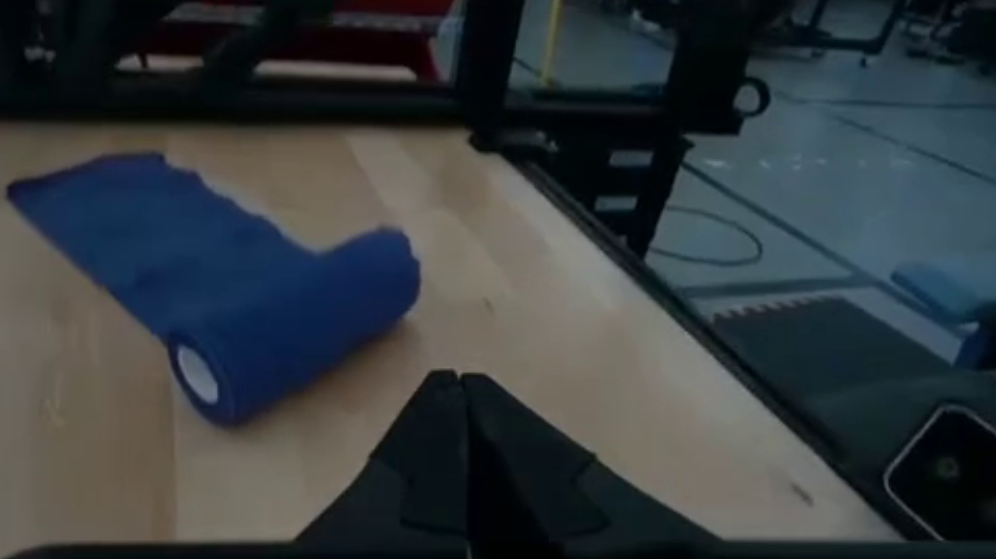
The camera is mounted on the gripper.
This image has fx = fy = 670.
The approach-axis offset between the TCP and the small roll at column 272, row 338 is 12.8 centimeters.
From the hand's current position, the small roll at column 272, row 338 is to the left.
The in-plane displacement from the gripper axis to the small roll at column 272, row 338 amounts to 5.9 centimeters to the left and 4.5 centimeters down.
